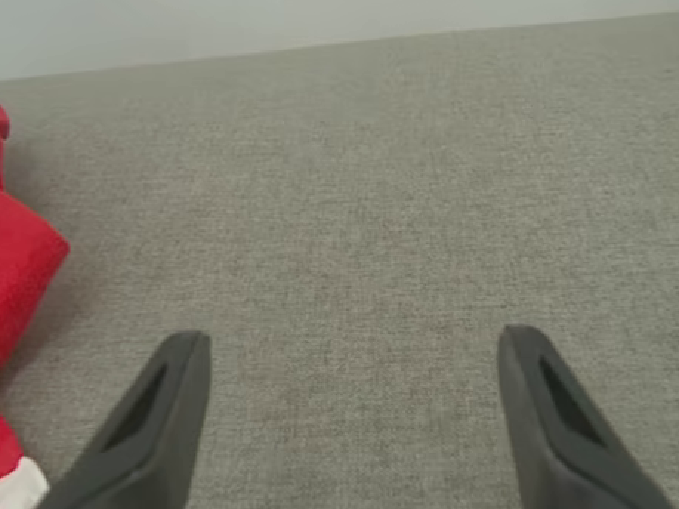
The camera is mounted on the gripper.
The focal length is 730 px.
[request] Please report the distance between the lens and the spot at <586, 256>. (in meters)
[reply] about 0.213 m
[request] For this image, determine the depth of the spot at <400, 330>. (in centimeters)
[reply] about 20.0 cm
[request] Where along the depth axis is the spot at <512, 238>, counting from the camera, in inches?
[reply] about 8.8 in
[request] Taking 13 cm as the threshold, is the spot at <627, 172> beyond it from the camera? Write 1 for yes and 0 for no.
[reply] 1
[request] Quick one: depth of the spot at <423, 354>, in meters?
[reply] about 0.192 m
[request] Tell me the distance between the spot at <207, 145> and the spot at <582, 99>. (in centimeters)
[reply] about 15.1 cm
